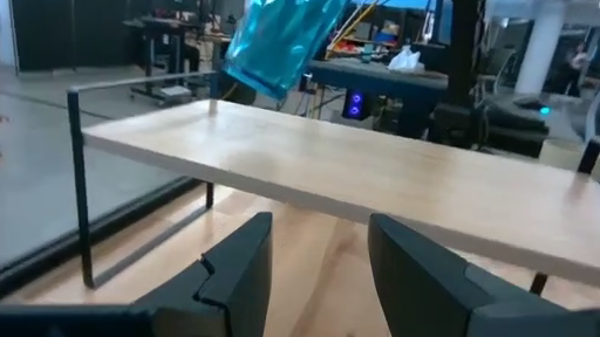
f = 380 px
Between the spot at pixel (466,114) and the spot at pixel (5,20), which is nearer the lens? In this photo, of the spot at pixel (5,20) and the spot at pixel (466,114), the one closer to the camera is the spot at pixel (466,114).
What distance separates the spot at pixel (5,20) from the spot at pixel (77,46) in cm? The real-world distance between the spot at pixel (5,20) and the spot at pixel (77,46) is approximately 61.9 centimetres.
Is the distance from the camera to the spot at pixel (489,276) smaller than the distance from the camera to the spot at pixel (31,279)? Answer yes or no. Yes.
Is the spot at pixel (414,305) more in the foreground than the spot at pixel (77,46)? Answer yes or no. Yes.
Need depth of the spot at pixel (400,268) from the camera. Measure in cm. The spot at pixel (400,268) has a depth from the camera of 8.4 centimetres.
